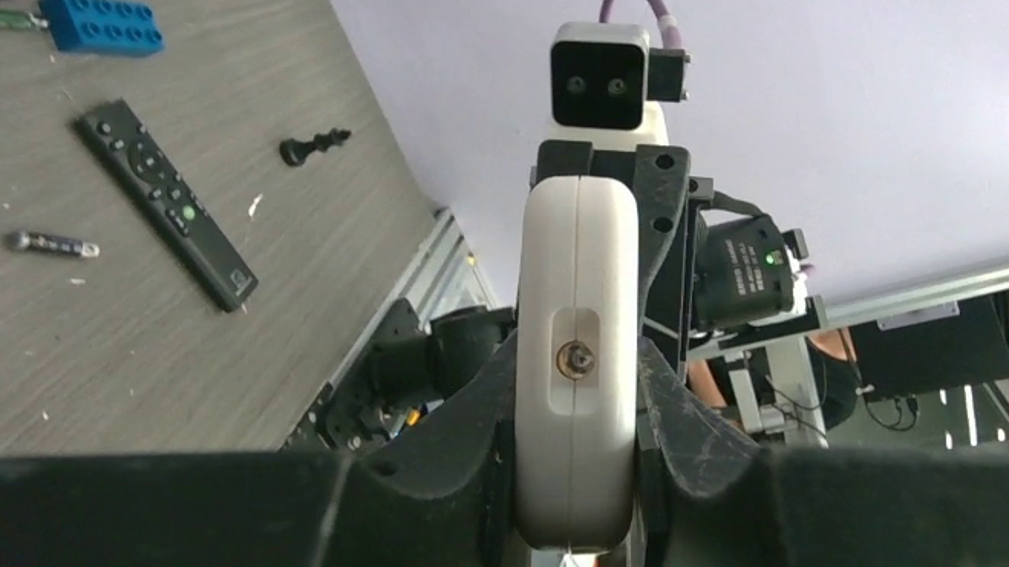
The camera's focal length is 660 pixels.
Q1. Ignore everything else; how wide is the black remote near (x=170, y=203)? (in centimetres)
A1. About 3.4 centimetres, judging by the image.

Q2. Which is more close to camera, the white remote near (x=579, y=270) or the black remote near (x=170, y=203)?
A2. It's the white remote.

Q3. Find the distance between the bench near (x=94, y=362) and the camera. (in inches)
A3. That's 14.5 inches.

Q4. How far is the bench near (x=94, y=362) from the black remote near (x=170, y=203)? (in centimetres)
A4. Close to 11.5 centimetres.

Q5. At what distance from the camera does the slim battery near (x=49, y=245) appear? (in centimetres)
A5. Looks like 35.5 centimetres.

